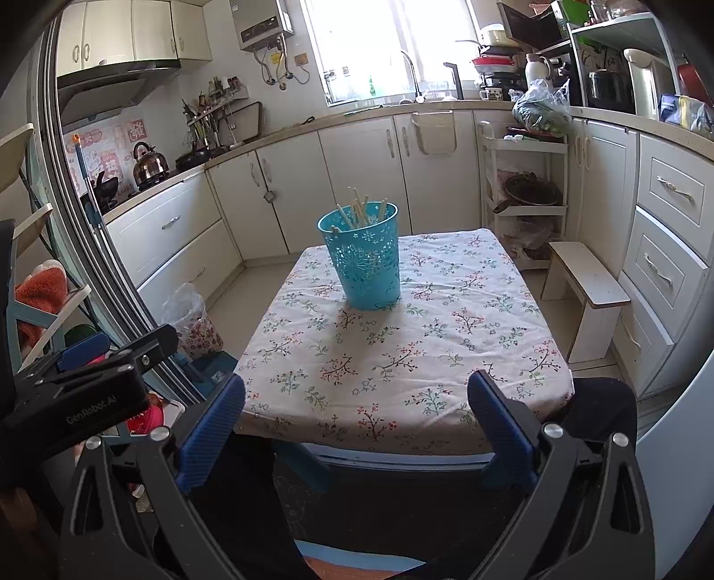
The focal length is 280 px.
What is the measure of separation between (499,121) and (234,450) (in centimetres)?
143.9

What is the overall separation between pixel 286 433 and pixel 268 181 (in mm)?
1359

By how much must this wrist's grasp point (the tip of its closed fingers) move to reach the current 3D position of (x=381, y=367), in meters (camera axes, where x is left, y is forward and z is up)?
(-0.032, 0.242, -0.059)

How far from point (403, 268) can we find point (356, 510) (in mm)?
604

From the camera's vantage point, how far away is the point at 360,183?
1.277 metres

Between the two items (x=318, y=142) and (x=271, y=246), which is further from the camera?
(x=271, y=246)

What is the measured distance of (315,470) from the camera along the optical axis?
21.12 inches

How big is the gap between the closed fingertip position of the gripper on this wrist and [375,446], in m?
0.233

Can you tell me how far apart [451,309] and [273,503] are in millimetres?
406

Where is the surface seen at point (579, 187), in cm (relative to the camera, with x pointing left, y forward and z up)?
(-87.1, 74.2, 43.6)

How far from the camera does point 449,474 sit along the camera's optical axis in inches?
22.41

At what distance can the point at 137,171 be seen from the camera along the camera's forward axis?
1.092m

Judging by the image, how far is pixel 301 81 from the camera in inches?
54.26

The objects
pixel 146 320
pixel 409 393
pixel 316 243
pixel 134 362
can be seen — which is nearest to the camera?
pixel 134 362

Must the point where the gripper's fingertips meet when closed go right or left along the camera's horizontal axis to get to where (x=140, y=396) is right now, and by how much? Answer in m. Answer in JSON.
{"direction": "left", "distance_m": 0.088}

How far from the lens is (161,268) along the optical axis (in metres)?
1.089

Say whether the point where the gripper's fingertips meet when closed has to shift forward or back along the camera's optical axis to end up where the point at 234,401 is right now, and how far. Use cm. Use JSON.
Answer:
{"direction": "back", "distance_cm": 2.9}

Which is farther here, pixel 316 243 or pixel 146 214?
pixel 316 243

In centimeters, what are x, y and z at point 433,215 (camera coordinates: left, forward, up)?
(-38.6, 130.4, 42.0)

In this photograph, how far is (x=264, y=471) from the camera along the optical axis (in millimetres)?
348

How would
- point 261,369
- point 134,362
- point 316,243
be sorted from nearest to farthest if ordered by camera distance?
1. point 134,362
2. point 261,369
3. point 316,243

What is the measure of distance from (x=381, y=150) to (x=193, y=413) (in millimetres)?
1313

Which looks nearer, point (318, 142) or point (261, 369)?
point (261, 369)

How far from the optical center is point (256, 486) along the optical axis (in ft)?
0.955

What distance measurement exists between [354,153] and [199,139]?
128.9 cm

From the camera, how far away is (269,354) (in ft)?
1.422

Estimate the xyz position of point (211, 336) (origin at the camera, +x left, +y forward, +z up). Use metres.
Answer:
(0.641, 1.083, -0.166)
